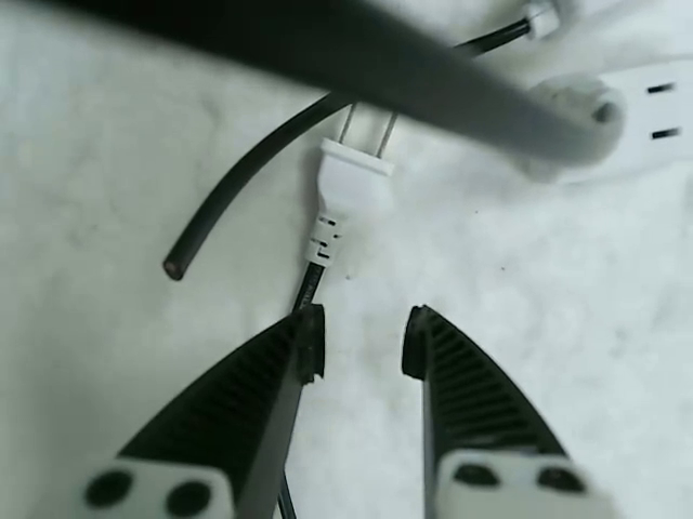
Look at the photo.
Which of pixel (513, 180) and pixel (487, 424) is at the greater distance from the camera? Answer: Pixel (513, 180)
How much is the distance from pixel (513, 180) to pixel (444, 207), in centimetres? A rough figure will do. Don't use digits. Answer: Two centimetres
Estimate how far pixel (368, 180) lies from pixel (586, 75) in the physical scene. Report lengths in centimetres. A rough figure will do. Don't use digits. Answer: Seven centimetres
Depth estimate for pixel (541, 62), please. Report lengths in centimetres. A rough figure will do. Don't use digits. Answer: Fifteen centimetres
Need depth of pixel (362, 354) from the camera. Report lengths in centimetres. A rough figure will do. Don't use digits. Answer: Seventeen centimetres
